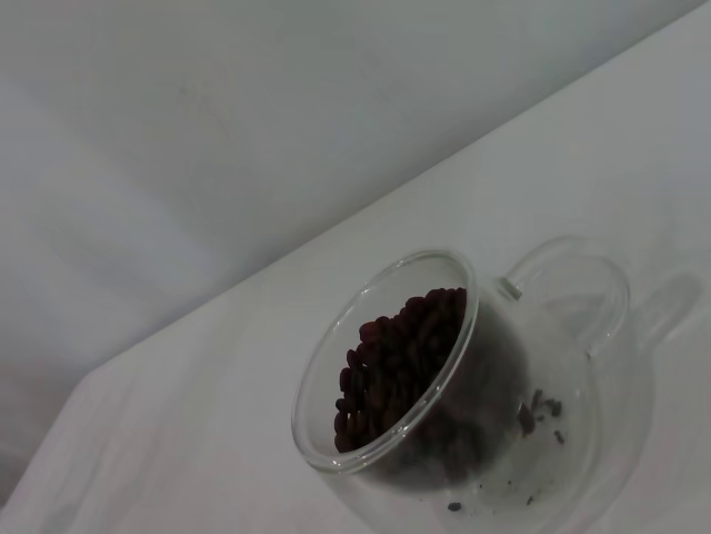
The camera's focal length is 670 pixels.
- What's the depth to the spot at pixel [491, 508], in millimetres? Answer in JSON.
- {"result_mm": 243}
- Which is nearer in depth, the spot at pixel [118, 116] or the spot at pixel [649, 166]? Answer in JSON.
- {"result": "spot at pixel [649, 166]"}
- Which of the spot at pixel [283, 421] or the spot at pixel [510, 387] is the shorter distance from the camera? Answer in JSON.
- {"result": "spot at pixel [510, 387]"}
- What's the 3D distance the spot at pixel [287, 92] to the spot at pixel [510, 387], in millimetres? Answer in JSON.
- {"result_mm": 323}
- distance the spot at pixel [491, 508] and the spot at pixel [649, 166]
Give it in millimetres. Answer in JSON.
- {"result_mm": 164}
